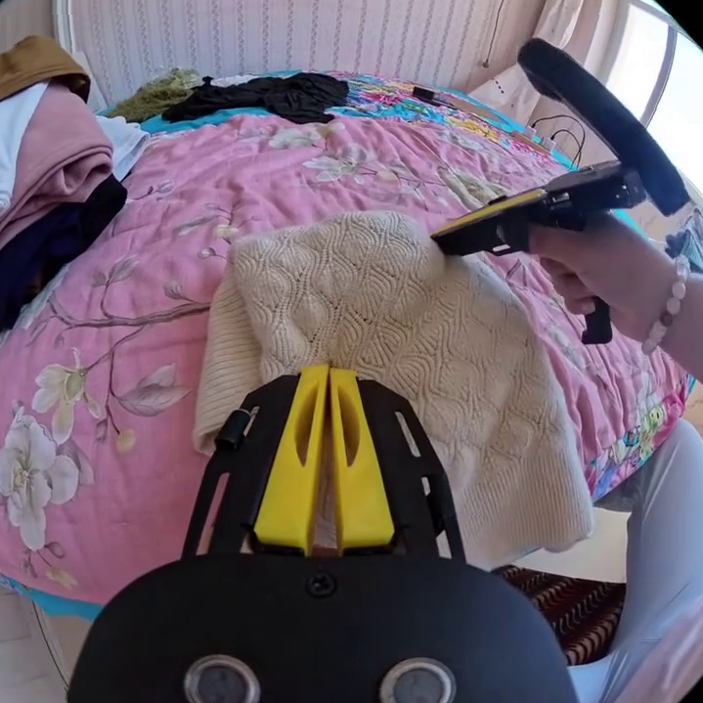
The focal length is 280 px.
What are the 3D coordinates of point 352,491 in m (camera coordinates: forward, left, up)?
(0.068, -0.001, -0.038)

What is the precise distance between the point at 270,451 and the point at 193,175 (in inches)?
15.05

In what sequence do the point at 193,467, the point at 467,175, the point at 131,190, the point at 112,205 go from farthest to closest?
the point at 467,175, the point at 131,190, the point at 112,205, the point at 193,467

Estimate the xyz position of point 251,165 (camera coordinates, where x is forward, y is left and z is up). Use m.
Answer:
(0.303, 0.128, 0.249)

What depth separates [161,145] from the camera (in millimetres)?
332

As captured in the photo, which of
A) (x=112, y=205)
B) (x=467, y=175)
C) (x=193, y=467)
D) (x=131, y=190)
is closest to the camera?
(x=193, y=467)

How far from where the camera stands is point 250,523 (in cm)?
5.7

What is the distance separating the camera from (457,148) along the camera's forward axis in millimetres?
431

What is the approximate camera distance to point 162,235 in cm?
22.2

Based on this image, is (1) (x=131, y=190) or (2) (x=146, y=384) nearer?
(2) (x=146, y=384)

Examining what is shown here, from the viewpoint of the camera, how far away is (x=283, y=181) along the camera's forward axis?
29.2 centimetres

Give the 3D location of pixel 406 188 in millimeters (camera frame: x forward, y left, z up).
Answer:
(333, -76, 221)

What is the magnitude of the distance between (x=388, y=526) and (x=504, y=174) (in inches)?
23.66

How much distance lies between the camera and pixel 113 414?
137 mm

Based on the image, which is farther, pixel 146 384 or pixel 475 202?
pixel 475 202

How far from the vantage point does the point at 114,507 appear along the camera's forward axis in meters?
0.112

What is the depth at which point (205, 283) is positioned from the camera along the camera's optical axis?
192 millimetres

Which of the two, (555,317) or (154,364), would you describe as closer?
(154,364)

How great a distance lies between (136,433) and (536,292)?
1.252 feet

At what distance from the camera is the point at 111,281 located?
185 millimetres

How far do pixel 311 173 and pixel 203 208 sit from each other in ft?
0.489

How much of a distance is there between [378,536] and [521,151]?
1005 mm

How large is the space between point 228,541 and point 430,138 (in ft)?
2.038
